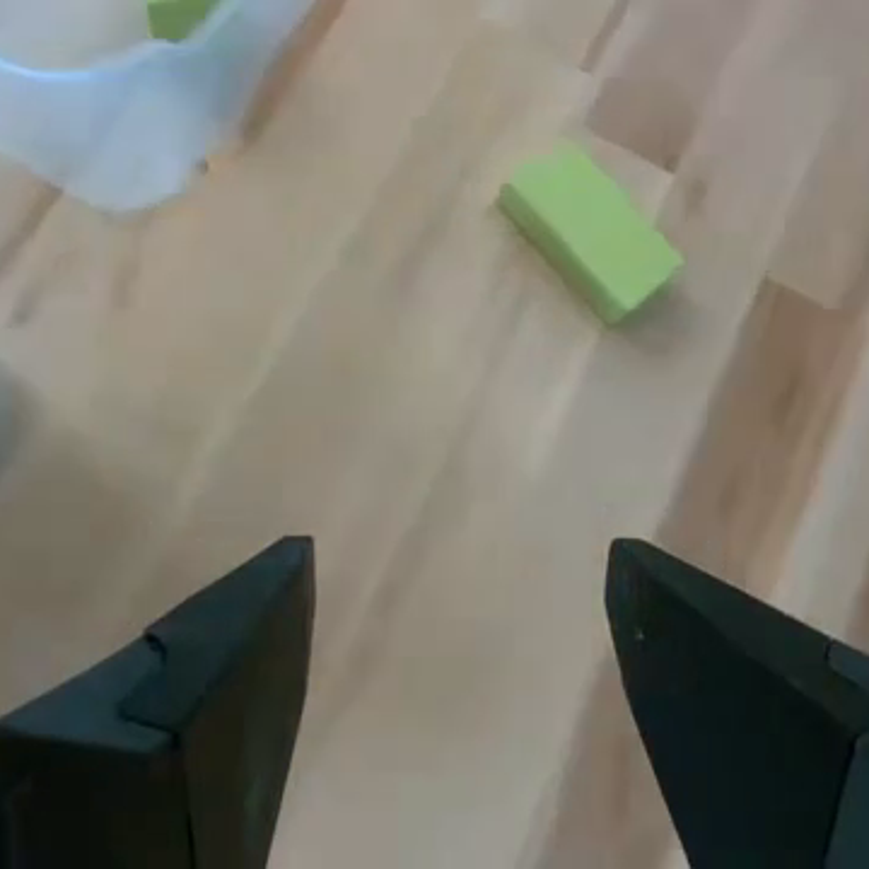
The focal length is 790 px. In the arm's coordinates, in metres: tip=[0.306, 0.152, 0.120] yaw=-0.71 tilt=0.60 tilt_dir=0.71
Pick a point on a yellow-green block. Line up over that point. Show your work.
Yellow-green block: pixel (568, 203)
Going straight down, the gripper lands at: (395, 608)
Error right in the image ≈ 0.055 m
Error up in the image ≈ 0.129 m
Image right, in the arm's axes = (cos(yaw), sin(yaw)) = (cos(-0.71), sin(-0.71)) = (0.758, -0.652)
Image up, in the arm's axes = (-sin(yaw), cos(yaw)) = (0.652, 0.758)
Move = error right × image right + error up × image up = 0.055 × (0.758, -0.652) + 0.129 × (0.652, 0.758) = (0.126, 0.062) m
New position = tip + move = (0.306, 0.152) + (0.126, 0.062) = (0.432, 0.214) m
Distance to move = √(0.126² + 0.062²) = 0.140 m
Lined up to begin with (within 0.02 m)? 0.140 ≥ 0.02, so no
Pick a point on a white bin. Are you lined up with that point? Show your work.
White bin: pixel (112, 124)
Going straight down, the gripper lands at: (395, 608)
Error right in the image ≈ -0.081 m
Error up in the image ≈ 0.123 m
Image right, in the arm's axes = (cos(yaw), sin(yaw)) = (cos(-0.71), sin(-0.71)) = (0.758, -0.652)
Image up, in the arm's axes = (-sin(yaw), cos(yaw)) = (0.652, 0.758)
Move = error right × image right + error up × image up = -0.081 × (0.758, -0.652) + 0.123 × (0.652, 0.758) = (0.019, 0.146) m
New position = tip + move = (0.306, 0.152) + (0.019, 0.146) = (0.325, 0.298) m
Distance to move = √(0.019² + 0.146²) = 0.147 m
Lined up (within 0.02 m)? 0.147 ≥ 0.02, so no
